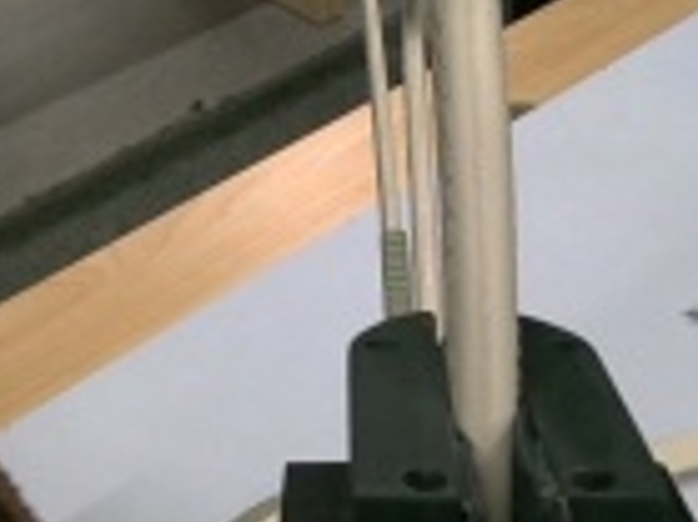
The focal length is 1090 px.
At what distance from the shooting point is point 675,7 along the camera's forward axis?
73.6 cm

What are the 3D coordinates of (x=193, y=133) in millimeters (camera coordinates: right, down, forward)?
(-240, -195, 1703)

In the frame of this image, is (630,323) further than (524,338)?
Yes

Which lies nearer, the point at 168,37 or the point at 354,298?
the point at 354,298

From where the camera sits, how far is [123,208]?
157.1 centimetres

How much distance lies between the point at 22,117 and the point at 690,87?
134.6cm

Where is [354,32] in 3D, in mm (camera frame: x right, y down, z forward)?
(9, -385, 1889)

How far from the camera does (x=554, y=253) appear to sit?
53.3 cm

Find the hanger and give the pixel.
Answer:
(479, 117)

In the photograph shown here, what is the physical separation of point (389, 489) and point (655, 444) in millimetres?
386

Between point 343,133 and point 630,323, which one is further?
point 343,133

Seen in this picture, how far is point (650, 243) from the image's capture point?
21.05 inches

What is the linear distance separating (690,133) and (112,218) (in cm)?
109.2

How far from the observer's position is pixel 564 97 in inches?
24.92

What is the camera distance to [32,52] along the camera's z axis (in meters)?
1.915

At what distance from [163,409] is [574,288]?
0.199 meters

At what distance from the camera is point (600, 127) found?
60.9 cm

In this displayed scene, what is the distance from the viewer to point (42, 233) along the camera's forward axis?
154.3cm
